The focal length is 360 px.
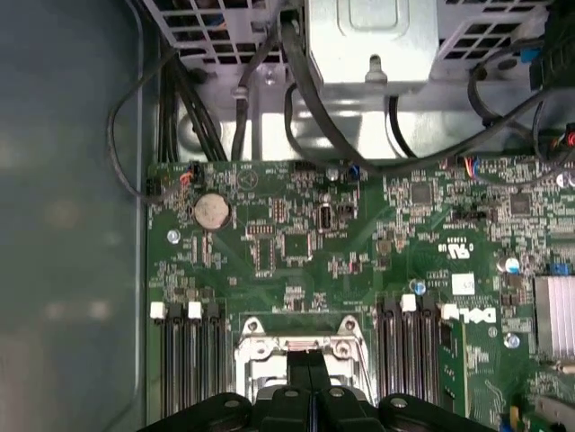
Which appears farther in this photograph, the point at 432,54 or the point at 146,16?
the point at 146,16

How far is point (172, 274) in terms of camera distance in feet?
0.69

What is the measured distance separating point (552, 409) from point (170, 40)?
0.27 m

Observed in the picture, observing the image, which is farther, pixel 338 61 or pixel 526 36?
pixel 526 36

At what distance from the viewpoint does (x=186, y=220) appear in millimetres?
211

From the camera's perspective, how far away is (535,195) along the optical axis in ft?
0.68

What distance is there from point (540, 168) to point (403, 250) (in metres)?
0.10

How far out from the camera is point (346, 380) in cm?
19.7

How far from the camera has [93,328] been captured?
15.9 cm

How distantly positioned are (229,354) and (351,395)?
0.12m

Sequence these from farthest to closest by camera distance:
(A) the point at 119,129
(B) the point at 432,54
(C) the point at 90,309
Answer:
(A) the point at 119,129
(C) the point at 90,309
(B) the point at 432,54

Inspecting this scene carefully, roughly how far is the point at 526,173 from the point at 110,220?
23.4 cm

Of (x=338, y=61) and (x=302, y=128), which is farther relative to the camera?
(x=302, y=128)

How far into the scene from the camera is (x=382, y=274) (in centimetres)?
20.7

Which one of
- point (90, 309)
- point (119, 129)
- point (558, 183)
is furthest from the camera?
point (558, 183)

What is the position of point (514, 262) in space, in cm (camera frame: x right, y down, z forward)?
(12.8, 2.4, 19.7)

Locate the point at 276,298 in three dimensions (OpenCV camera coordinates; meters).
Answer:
(-0.005, 0.046, 0.207)

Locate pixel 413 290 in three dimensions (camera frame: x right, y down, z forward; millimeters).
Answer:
(74, 41, 205)

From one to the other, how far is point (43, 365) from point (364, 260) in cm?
15.8

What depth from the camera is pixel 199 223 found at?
20.7 cm

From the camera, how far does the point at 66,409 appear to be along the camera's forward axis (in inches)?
5.46

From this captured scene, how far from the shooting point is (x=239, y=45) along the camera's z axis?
201 mm

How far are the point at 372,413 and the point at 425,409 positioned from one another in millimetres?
15
